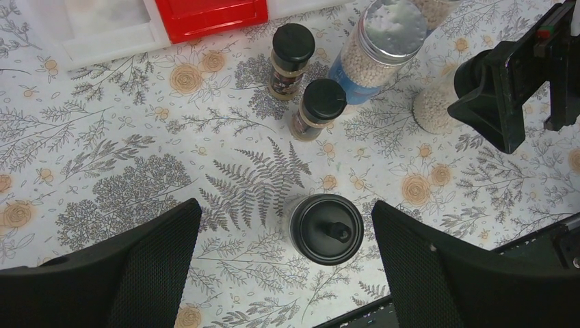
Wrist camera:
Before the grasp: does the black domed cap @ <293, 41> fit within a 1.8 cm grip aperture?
No
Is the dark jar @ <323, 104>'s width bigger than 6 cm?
No
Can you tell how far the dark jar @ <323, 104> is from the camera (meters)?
0.272 m
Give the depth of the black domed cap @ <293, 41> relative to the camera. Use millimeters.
277 mm
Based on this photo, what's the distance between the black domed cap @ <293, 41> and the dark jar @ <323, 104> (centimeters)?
6.7 cm
